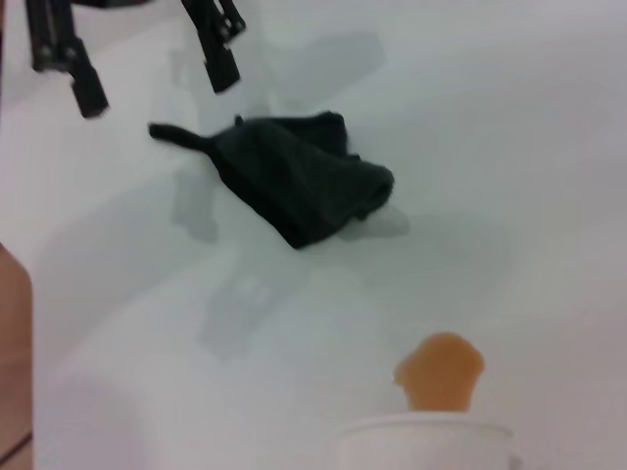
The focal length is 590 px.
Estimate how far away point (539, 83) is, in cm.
42.5
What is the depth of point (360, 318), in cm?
31.7
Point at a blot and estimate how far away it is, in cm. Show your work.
Location: (438, 376)
Edge pixels: (395, 372), (481, 372)
Span in the image = 481 - 395 = 86 px
True span ≈ 4.3 cm
Distance = focal length · true span / span in the image = 590 · 4.3 / 86 = 29.5 cm
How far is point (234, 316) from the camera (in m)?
0.323
